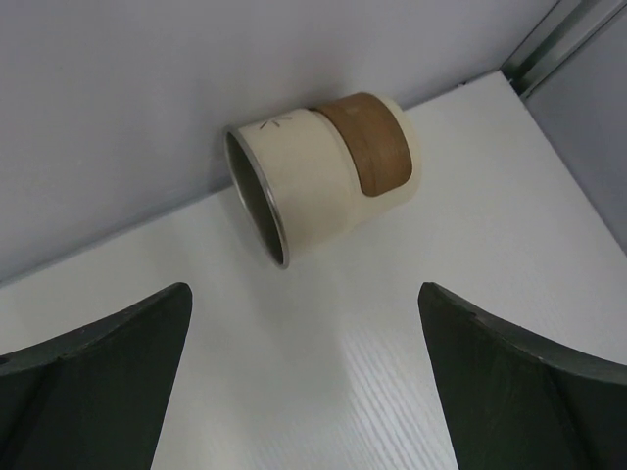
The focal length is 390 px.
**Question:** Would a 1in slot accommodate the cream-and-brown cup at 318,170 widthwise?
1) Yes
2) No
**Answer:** 2

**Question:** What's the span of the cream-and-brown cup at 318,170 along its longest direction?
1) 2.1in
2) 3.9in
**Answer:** 2

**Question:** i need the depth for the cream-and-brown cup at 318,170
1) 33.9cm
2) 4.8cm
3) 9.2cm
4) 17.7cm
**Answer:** 4

